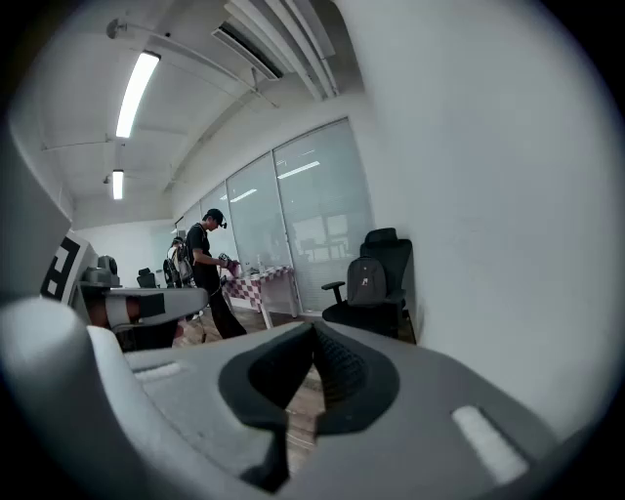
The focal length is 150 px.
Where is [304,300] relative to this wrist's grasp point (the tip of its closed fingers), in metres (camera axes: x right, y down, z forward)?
(-0.118, 0.682, 1.894)

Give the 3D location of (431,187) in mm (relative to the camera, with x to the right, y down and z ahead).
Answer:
(564, -287, 567)

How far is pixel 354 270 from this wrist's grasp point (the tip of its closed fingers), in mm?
1265

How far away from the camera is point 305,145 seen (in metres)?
1.625

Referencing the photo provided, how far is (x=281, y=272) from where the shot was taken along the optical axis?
1.881m

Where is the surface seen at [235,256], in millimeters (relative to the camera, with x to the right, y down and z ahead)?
(-1374, 150, 2451)

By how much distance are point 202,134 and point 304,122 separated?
2443 mm

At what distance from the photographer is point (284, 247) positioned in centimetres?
198.1

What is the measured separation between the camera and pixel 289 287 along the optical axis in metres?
2.000

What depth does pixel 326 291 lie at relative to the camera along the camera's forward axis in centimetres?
183.6

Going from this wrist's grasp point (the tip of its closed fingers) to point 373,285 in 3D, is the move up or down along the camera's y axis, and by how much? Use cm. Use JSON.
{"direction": "down", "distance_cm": 27.1}

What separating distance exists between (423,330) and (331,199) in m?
1.528

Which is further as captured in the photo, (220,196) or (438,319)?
(220,196)

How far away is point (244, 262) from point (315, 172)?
1.809 metres

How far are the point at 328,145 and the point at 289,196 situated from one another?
79.1 cm

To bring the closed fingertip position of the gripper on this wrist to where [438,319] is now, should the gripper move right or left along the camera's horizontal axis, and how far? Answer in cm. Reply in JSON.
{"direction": "right", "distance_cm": 68.7}

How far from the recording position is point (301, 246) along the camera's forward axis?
187.4 cm

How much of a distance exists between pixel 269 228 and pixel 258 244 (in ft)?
1.117

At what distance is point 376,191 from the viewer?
1.394 m

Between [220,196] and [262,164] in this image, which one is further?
[220,196]

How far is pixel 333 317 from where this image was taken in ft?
3.546

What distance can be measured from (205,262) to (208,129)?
2858mm

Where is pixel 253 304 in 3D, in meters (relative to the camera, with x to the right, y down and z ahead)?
(-1.072, 1.013, 2.456)

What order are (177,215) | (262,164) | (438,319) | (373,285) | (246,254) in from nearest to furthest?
1. (438,319)
2. (373,285)
3. (262,164)
4. (246,254)
5. (177,215)

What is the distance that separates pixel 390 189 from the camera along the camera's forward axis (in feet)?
4.356

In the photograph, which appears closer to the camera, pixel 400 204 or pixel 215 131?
pixel 400 204

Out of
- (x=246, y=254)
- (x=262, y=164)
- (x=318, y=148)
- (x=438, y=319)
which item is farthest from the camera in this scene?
(x=246, y=254)
